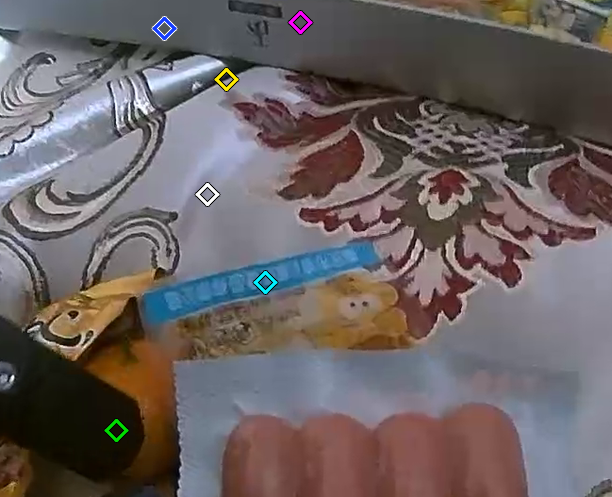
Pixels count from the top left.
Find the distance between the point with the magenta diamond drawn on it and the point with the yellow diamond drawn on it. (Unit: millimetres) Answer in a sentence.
A straight line from the point with the magenta diamond drawn on it to the point with the yellow diamond drawn on it would be 54 mm long.
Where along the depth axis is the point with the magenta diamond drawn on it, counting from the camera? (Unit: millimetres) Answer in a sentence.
Relative to the camera, the point with the magenta diamond drawn on it sits at a depth of 257 mm.
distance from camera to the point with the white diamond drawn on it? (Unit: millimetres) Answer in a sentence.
The distance between the lens and the point with the white diamond drawn on it is 229 mm.
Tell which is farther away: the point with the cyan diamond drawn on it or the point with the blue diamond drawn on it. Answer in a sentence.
In terms of distance to the camera, between the point with the cyan diamond drawn on it and the point with the blue diamond drawn on it the larger belongs to the point with the blue diamond drawn on it.
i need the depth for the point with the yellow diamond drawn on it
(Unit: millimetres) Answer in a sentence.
Relative to the camera, the point with the yellow diamond drawn on it sits at a depth of 299 mm.
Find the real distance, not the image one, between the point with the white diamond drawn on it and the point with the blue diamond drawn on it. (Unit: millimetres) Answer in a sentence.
Measured in 3D, the distance from the point with the white diamond drawn on it to the point with the blue diamond drawn on it is 103 mm.
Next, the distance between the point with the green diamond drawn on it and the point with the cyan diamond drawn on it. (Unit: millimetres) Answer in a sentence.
The segment joining the point with the green diamond drawn on it and the point with the cyan diamond drawn on it has a length of 66 mm.
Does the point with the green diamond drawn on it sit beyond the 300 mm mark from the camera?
no
